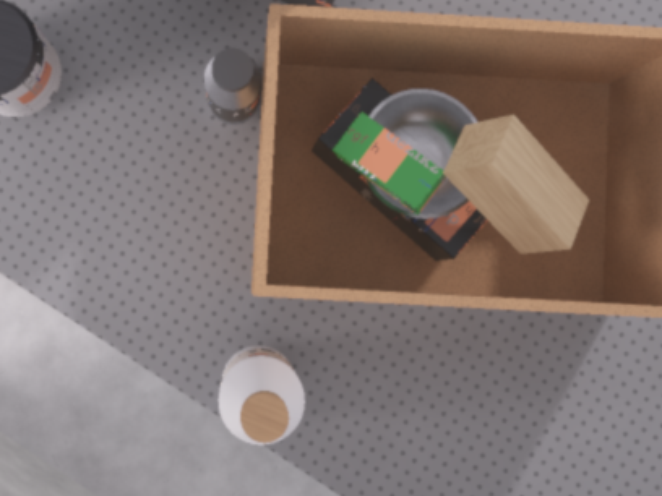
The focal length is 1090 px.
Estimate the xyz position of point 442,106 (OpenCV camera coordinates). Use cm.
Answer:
(8.3, -10.6, 81.4)

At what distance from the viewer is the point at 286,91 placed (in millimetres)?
903

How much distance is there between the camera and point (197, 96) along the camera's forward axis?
900 millimetres

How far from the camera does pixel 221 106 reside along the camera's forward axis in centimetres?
81.6

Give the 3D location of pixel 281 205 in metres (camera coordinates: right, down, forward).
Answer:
(-0.041, -0.036, 0.900)

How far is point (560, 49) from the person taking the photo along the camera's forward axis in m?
0.805

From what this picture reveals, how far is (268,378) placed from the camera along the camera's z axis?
73.0 cm

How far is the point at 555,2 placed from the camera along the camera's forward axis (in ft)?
3.044

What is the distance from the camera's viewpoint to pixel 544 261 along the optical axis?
3.009 ft

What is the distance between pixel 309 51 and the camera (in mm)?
847
